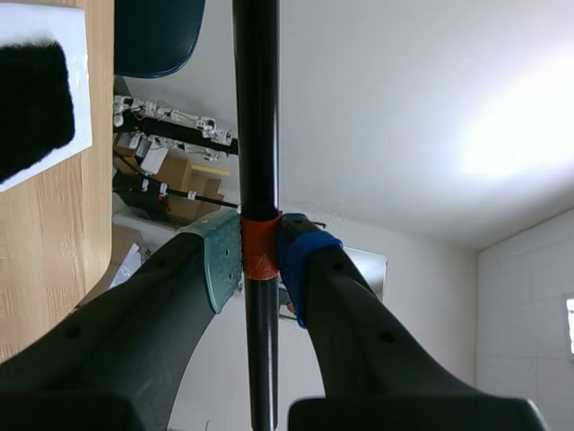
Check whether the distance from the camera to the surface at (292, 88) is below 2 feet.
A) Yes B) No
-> B
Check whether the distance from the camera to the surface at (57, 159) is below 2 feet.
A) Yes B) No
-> A
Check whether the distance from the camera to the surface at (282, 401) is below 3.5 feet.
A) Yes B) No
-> B
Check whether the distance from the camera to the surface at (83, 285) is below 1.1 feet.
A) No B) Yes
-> A
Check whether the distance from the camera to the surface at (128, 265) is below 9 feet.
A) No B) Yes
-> B
